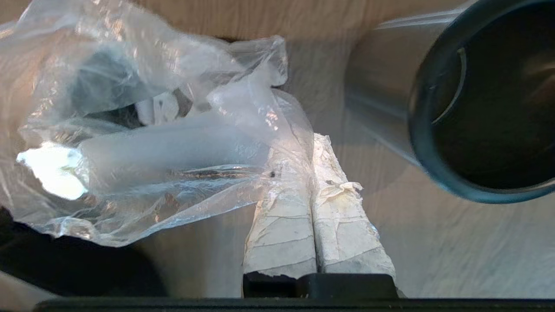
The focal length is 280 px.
The surface at x=431, y=67 appears at a camera distance of 10.2 in.
A string stretched from the surface at x=382, y=181 to the surface at x=431, y=67 would measure 16.1 in.
The distance between the lens and the surface at x=292, y=43 is 21.6 in.
The estimated distance from the surface at x=436, y=243 to the surface at x=306, y=88 is 19.7 in.
Seen from the camera, the surface at x=445, y=42 lies at a depth of 9.9 in.
Between the surface at x=509, y=243 and the surface at x=306, y=88, the one more in the foreground is the surface at x=306, y=88.
